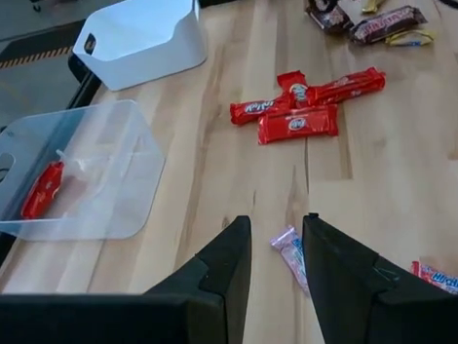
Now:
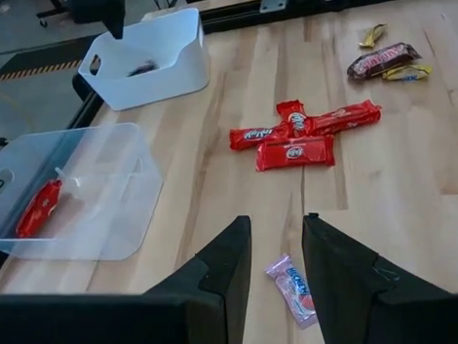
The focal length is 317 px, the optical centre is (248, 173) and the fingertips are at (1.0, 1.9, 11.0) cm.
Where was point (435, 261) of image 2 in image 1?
[440, 227]
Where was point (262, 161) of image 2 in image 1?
[264, 134]
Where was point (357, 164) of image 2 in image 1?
[361, 133]
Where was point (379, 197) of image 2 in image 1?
[384, 165]
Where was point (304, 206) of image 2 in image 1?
[308, 178]
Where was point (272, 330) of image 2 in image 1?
[278, 302]
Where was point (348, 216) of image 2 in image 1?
[353, 186]
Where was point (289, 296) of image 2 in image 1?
[295, 267]
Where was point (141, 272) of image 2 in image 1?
[146, 249]
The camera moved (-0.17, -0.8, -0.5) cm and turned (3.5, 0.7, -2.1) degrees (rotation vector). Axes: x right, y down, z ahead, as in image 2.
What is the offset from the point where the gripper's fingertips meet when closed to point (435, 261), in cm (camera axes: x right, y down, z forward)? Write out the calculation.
Match in image 1: (440, 227)
Lens distortion: small
Corrected for the turn = (440, 227) rotated by (-3.5, -0.7, 2.1) degrees = (435, 254)
Shift in y = 254 - 261 = -7 px, too small to triangulate
Depth ≈ 26.4 cm
Right of the camera ≈ 15.8 cm
Down from the camera ≈ 7.4 cm
Offset = (right, down, depth) - fingertips = (15.8, 7.4, 26.4) - (1.0, 1.9, 11.0) = (14.8, 5.5, 15.4) cm
If I closed now, would that point be between the fingertips? no
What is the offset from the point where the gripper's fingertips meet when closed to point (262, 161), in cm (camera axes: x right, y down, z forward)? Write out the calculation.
Match in image 1: (264, 134)
Lens distortion: small
Corrected for the turn = (264, 134) rotated by (-3.5, -0.7, 2.1) degrees = (261, 154)
Shift in y = 154 - 161 = -7 px, too small to triangulate
Depth ≈ 37.2 cm
Right of the camera = (x - centre x) × depth / focal length = (262 - 248) × 37.2 / 317 = 1.6 cm
Down from the camera = (y - centre y) × depth / focal length = (161 - 173) × 37.2 / 317 = -1.4 cm
Offset = (right, down, depth) - fingertips = (1.6, -1.4, 37.2) - (1.0, 1.9, 11.0) = (0.6, -3.3, 26.2) cm
If I closed now, would that point be between the fingertips? no
